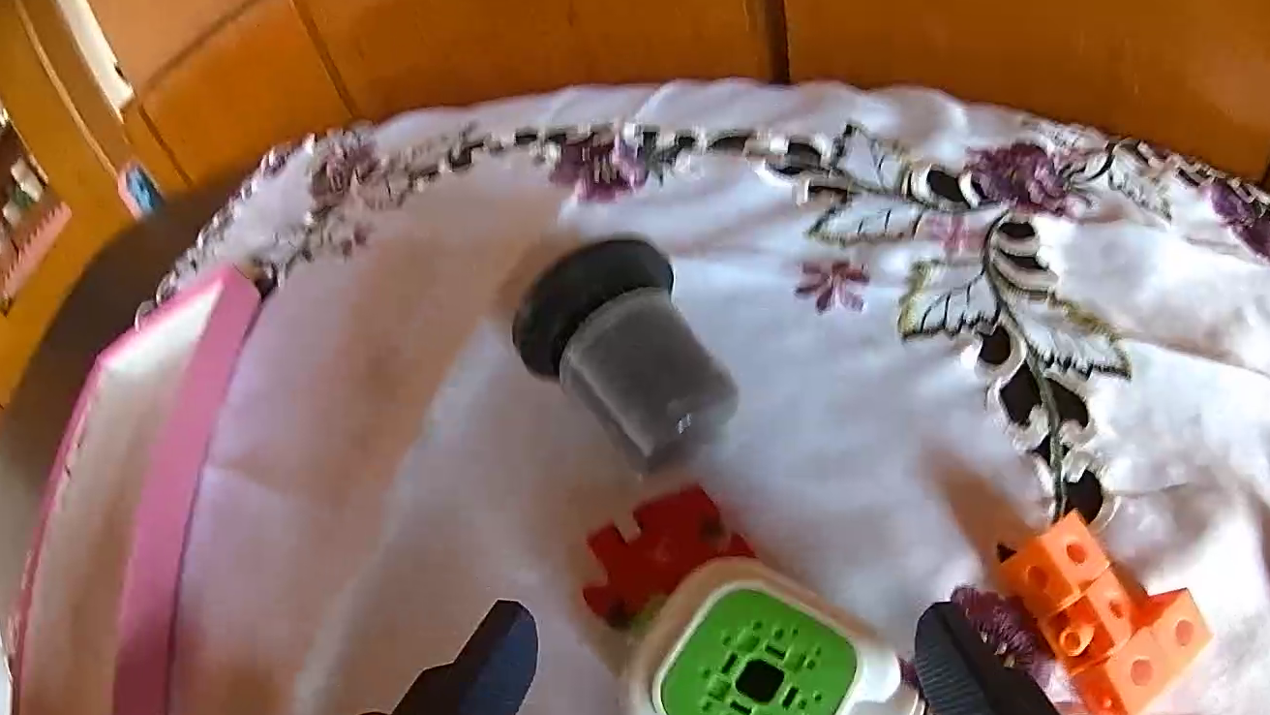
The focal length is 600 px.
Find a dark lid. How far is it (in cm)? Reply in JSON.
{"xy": [600, 272], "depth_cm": 16.5}
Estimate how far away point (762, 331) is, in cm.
20.8
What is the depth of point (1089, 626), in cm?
12.7
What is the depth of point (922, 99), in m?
0.274
